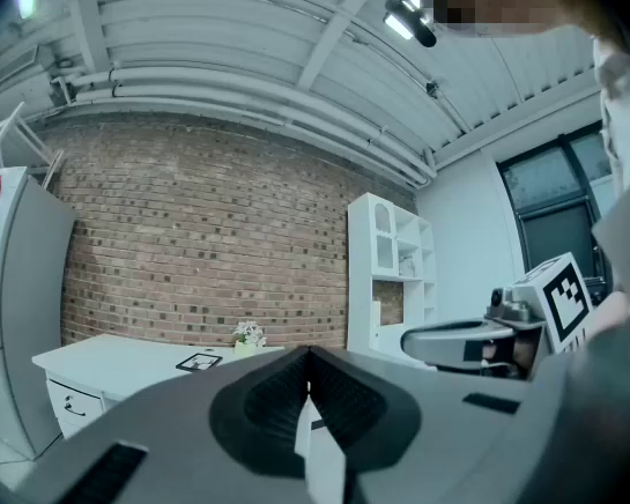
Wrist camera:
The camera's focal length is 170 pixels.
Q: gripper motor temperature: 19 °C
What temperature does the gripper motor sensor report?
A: The gripper motor temperature is 19 °C.
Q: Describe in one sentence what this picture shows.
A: A wide-angle view over a dark gripper shows a room with a brick wall, a desk with a small flowering plant, a tall shelving unit and exposed ceiling pipes.
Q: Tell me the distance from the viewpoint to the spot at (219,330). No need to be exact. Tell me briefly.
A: Looks like 95 centimeters.
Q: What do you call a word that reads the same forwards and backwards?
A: A palindrome
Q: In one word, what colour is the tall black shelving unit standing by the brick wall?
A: White
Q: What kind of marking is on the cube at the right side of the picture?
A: It has a blocky black-and-white square pattern, like a visual tracking marker.
